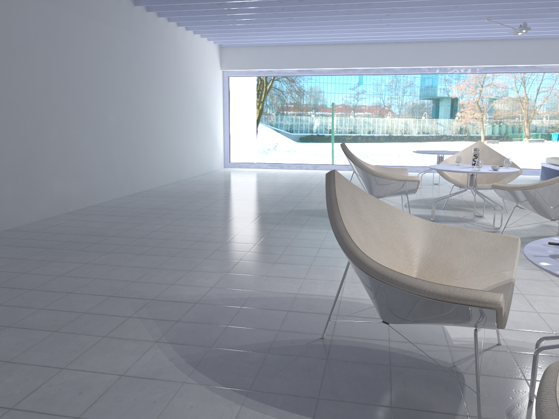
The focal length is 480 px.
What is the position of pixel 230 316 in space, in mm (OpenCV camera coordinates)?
(-246, 532, 2412)

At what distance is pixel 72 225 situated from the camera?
452 centimetres

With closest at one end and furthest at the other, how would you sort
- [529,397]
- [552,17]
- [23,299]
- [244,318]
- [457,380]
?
[529,397], [457,380], [244,318], [23,299], [552,17]

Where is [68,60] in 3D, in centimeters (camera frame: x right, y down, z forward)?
(-221, -157, 508)

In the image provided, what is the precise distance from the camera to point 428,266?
2.14 m

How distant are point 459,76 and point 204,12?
20.5ft

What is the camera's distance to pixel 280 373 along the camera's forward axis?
186 cm

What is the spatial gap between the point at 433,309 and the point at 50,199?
440 centimetres

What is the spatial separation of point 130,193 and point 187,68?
2.81 meters

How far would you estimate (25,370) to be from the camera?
73.9 inches

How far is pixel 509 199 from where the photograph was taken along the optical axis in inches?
157

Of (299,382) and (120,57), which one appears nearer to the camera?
(299,382)

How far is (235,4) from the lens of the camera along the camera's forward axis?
6.44 meters

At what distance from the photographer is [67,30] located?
5.05 meters

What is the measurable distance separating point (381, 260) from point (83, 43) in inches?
184

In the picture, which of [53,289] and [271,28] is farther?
[271,28]

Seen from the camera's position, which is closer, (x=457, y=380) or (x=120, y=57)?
(x=457, y=380)

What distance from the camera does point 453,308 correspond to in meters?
1.46

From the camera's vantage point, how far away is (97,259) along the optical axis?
3.40 m

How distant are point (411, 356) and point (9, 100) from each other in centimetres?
405

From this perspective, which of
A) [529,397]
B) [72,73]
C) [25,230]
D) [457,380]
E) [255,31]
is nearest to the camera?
[529,397]

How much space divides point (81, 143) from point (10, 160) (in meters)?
1.09

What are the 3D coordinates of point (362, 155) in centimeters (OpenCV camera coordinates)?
(195, -126, 1132)
